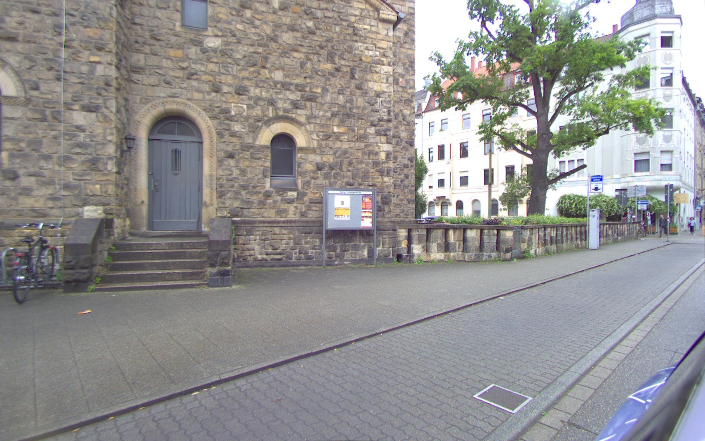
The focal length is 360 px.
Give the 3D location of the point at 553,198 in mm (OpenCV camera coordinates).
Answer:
(22182, -1813, 39241)

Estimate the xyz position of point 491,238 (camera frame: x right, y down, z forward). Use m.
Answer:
(4.39, 0.64, 11.12)

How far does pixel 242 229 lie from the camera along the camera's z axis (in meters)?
9.01

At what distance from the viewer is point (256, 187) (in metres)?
9.21

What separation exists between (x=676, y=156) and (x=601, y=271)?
32127mm

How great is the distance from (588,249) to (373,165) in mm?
11060

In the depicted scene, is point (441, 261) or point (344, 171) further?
point (441, 261)

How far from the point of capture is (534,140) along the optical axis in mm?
30525

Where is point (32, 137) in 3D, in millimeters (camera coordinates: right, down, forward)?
(-6021, -1447, 6964)

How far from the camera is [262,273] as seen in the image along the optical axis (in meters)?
8.20

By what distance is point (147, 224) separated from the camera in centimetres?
876

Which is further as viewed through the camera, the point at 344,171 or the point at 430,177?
the point at 430,177

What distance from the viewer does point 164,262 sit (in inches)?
275

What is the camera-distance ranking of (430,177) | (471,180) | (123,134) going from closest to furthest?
1. (123,134)
2. (471,180)
3. (430,177)

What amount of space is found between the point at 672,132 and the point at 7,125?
43.4m

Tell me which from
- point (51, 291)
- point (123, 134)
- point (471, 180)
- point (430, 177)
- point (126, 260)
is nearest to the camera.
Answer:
point (51, 291)

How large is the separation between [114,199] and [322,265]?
484 centimetres

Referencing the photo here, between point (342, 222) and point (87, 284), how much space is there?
18.1 ft

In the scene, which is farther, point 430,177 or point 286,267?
point 430,177

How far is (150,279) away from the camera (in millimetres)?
6696

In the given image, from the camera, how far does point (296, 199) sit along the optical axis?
31.2ft

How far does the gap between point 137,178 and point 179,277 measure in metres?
3.06

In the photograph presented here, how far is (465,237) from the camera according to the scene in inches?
434
